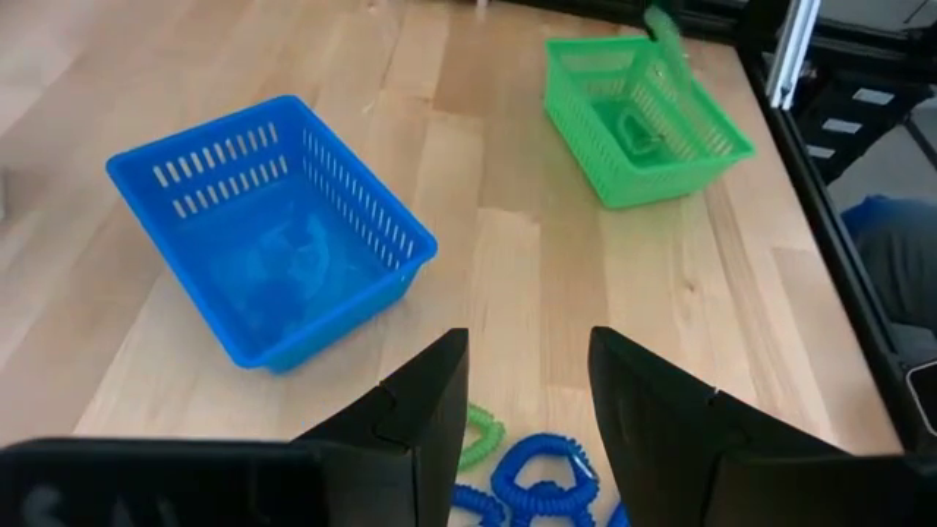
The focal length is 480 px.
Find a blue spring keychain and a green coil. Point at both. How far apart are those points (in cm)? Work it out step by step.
Blue spring keychain: pixel (545, 499), depth ≈ 24.4 cm
Green coil: pixel (479, 419), depth ≈ 26.7 cm
Offset in the image plane ≈ 4.9 cm
Depth offset = 26.7 - 24.4 = 2.3 cm
Total distance = √(offset in the image plane² + depth offset²) = √(4.9² + 2.3²) = 5.4 cm
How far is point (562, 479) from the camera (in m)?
0.263
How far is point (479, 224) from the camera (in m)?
0.355
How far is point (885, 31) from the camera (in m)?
0.598
